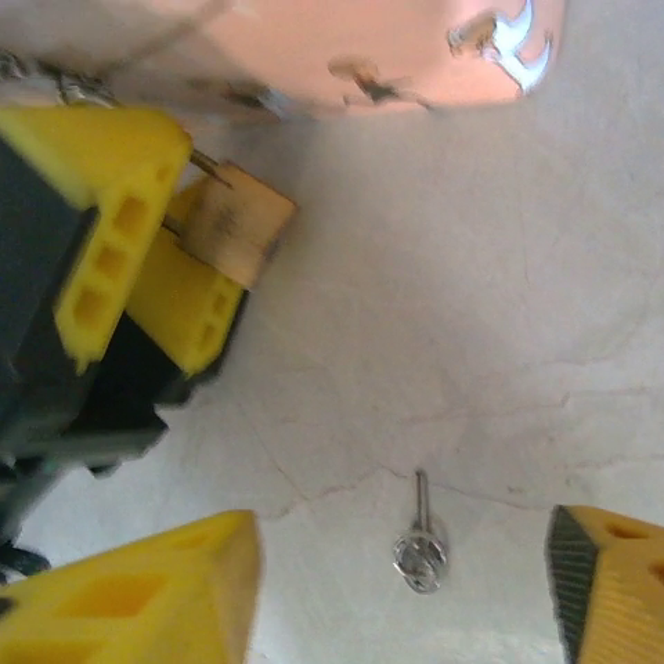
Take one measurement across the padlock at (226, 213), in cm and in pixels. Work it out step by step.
Actual span ≈ 3.1 cm
Edges: (199, 259), (250, 175)
Apparent span = √((250 − 199)² + (259 − 175)²) = 98 px
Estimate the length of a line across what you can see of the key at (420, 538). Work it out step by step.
Actual span ≈ 3.7 cm
Edges: (420, 469), (420, 592)
Apparent span = 592 − 469 = 123 px
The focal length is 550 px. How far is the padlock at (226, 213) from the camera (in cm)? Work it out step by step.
Depth = focal length × actual span ÷ apparent span = 550 × 3.1 ÷ 98 = 17.4 cm
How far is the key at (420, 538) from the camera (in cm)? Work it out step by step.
Depth = focal length × actual span ÷ apparent span = 550 × 3.7 ÷ 123 = 16.5 cm
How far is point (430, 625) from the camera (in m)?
0.157
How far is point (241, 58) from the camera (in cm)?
13.1
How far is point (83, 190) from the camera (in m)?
0.111
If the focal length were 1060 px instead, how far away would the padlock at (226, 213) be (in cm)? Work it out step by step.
Depth = focal length × actual span ÷ apparent span = 1060 × 3.1 ÷ 98 = 33.5 cm
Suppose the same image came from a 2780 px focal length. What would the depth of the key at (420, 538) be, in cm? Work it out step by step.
Depth = focal length × actual span ÷ apparent span = 2780 × 3.7 ÷ 123 = 83.6 cm
